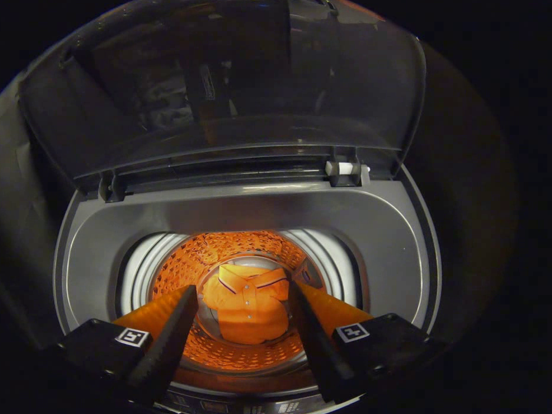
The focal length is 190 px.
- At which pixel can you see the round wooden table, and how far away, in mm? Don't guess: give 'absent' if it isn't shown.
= absent
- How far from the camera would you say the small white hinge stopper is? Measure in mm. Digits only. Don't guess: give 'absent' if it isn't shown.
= 148
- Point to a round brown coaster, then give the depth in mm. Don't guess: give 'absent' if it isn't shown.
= absent
